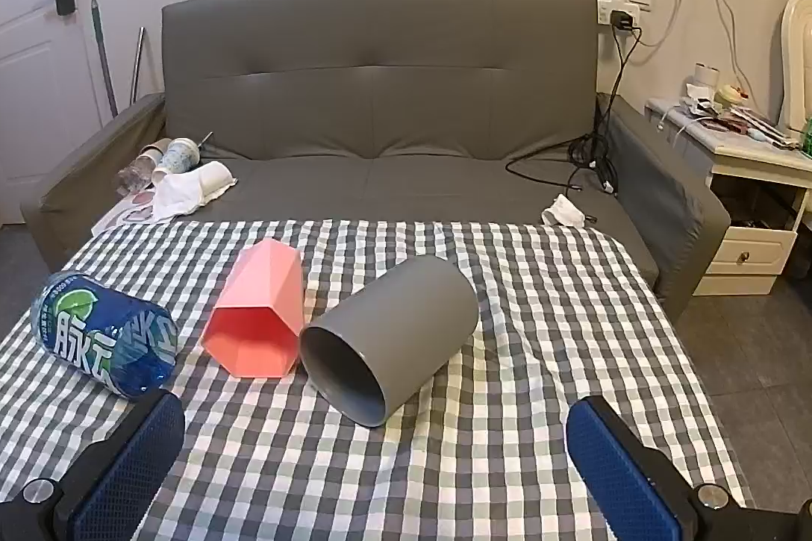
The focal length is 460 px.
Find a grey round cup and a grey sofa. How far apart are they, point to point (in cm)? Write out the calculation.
Grey round cup: at (389, 339), depth ≈ 24.4 cm
Grey sofa: at (378, 97), depth ≈ 109.0 cm
Gap in the image plane ≈ 44.7 cm
Depth gap = 109.0 - 24.4 = 84.6 cm
Total distance = √(gap in the image plane² + depth gap²) = √(44.7² + 84.6²) = 95.7 cm
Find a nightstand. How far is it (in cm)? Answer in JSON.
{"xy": [751, 201], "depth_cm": 107.0}
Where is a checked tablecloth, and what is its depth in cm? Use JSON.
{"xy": [378, 507], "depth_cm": 21.8}
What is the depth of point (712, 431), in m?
0.236
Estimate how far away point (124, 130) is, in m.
1.014
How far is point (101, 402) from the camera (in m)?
0.274
